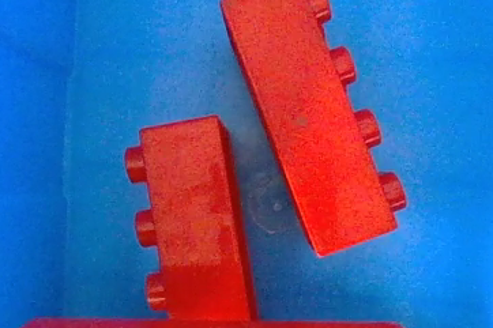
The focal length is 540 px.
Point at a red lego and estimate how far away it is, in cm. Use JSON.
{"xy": [347, 202], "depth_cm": 11.9}
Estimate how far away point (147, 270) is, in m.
0.155
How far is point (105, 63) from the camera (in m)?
0.158
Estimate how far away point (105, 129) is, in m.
0.158
